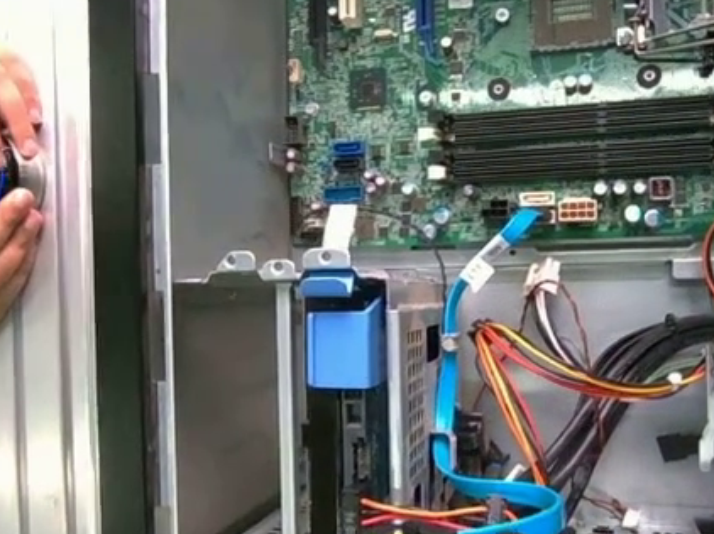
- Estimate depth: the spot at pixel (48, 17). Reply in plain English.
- About 0.476 meters from the camera.
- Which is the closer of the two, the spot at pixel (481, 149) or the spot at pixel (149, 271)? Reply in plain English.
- The nearer one is the spot at pixel (149, 271).
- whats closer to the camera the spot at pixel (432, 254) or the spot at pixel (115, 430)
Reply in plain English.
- That would be the spot at pixel (115, 430).
